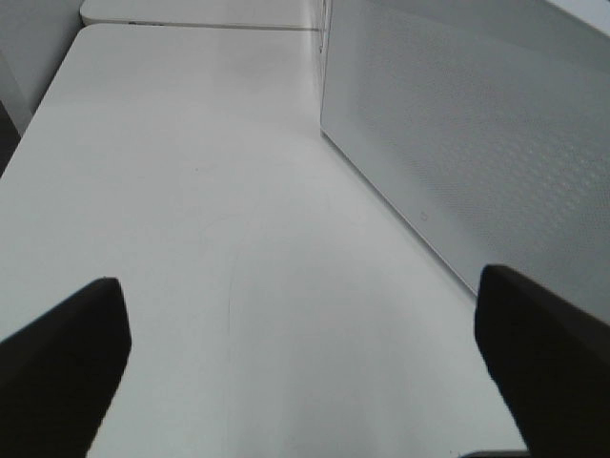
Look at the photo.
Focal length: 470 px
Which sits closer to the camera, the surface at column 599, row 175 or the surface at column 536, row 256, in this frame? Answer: The surface at column 599, row 175.
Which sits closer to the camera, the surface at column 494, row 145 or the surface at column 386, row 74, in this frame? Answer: The surface at column 494, row 145.
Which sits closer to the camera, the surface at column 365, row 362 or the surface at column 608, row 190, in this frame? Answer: The surface at column 608, row 190.
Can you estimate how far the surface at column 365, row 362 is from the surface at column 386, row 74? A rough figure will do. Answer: Around 241 mm.
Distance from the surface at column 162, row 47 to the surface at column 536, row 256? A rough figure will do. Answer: Around 541 mm.
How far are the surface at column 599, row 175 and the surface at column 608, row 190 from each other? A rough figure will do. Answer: Around 10 mm.
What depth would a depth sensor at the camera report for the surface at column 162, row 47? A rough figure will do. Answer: Around 651 mm.
